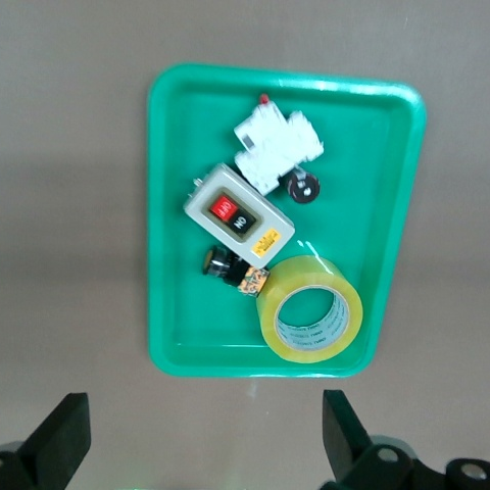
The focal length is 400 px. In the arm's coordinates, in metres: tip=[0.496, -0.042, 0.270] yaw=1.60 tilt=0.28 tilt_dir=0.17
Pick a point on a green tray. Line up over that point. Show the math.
Green tray: at (369, 121)
Where the gripper would land: (211, 230)
Error right in the image: about 0.162 m
Error up in the image: about 0.092 m
Image right, in the arm's axes = (cos(yaw), sin(yaw)) = (cos(1.60), sin(1.60)) = (-0.029, 1.000)
Image up, in the arm's axes = (-sin(yaw), cos(yaw)) = (-1.000, -0.029)
Move = error right * image right + error up * image up = 0.162 * (-0.029, 1.000) + 0.092 * (-1.000, -0.029) = (-0.097, 0.159) m
Goal = tip + move = (0.496, -0.042) + (-0.097, 0.159) = (0.399, 0.117) m
Distance to move = sqrt((-0.097)^2 + 0.159^2) = 0.186 m
Lined up to begin with (within 0.02 m)? 0.186 >= 0.02, so no
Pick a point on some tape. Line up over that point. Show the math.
Tape: at (314, 342)
Where the gripper would land: (211, 230)
Error right in the image: about 0.112 m
Error up in the image: about -0.142 m
Image right, in the arm's axes = (cos(yaw), sin(yaw)) = (cos(1.60), sin(1.60)) = (-0.029, 1.000)
Image up, in the arm's axes = (-sin(yaw), cos(yaw)) = (-1.000, -0.029)
Move = error right * image right + error up * image up = 0.112 * (-0.029, 1.000) + (-0.142) * (-1.000, -0.029) = (0.139, 0.116) m
Goal = tip + move = (0.496, -0.042) + (0.139, 0.116) = (0.635, 0.074) m
Distance to move = sqrt(0.139^2 + 0.116^2) = 0.181 m
Lined up to begin with (within 0.02 m)? 0.181 >= 0.02, so no
